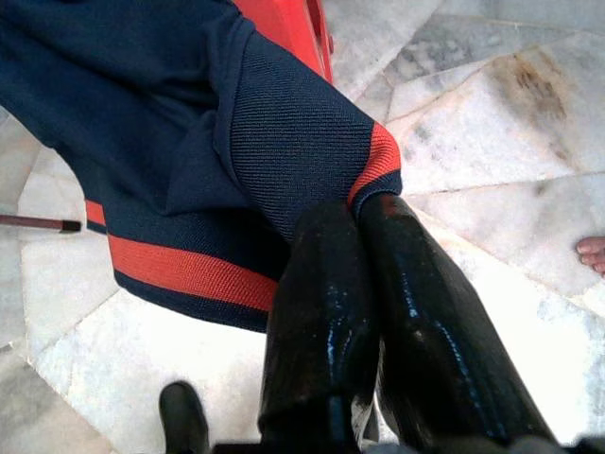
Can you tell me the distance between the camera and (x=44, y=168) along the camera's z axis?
816 millimetres

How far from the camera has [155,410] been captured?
654mm

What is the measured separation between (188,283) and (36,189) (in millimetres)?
884

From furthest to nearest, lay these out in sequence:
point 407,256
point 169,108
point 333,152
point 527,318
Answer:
1. point 527,318
2. point 169,108
3. point 333,152
4. point 407,256

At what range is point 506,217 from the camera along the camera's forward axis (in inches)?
26.22

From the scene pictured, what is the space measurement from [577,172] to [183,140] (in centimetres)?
75.6

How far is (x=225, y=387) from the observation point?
647 millimetres

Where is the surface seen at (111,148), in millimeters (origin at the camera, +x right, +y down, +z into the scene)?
(-65, -24, 128)

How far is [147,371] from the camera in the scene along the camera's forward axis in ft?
2.204

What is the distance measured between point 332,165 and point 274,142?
1.7 cm

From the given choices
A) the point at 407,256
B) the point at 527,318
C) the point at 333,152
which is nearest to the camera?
the point at 407,256

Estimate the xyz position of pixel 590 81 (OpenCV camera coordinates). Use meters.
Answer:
(0.532, -0.260, 0.709)

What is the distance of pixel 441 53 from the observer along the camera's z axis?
2.484ft

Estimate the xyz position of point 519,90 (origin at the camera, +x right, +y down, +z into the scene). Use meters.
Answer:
(0.408, -0.249, 0.720)

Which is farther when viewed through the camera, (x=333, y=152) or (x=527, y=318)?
(x=527, y=318)

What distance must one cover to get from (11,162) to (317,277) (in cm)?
101.6

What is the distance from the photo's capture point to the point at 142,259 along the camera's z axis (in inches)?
4.65

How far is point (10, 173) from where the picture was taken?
827mm

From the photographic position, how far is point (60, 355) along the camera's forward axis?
0.703 meters

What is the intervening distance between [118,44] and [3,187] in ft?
2.970

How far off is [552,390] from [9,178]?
1.111 m

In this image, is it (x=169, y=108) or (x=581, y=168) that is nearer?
(x=169, y=108)

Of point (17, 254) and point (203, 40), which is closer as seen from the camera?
point (203, 40)
